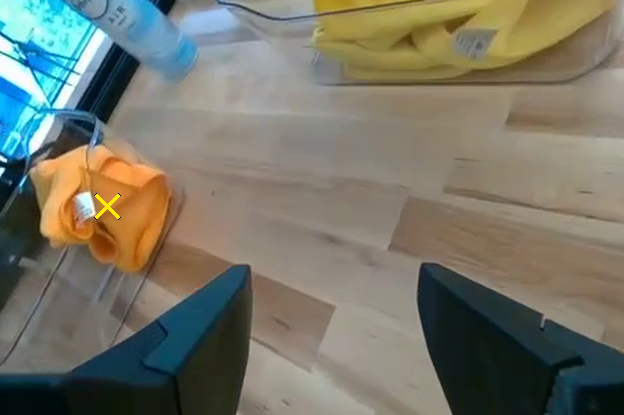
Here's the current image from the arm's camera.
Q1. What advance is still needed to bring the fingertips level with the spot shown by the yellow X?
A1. Around 24.4cm

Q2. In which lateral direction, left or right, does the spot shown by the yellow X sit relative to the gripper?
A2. Left

